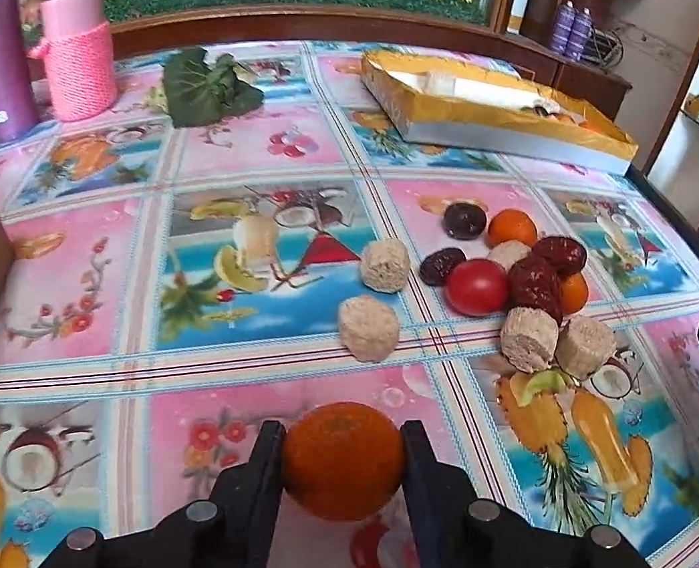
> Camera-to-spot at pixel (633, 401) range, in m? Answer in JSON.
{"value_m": 0.181}
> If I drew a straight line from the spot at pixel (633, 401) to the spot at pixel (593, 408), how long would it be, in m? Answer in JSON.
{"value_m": 0.034}
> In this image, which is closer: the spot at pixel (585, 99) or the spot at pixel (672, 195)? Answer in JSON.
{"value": "spot at pixel (672, 195)"}
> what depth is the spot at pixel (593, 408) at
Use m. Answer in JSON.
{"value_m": 0.177}
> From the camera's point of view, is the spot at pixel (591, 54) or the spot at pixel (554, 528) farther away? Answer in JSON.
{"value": "spot at pixel (591, 54)"}
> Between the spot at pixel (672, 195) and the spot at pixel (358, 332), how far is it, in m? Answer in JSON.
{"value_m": 1.495}
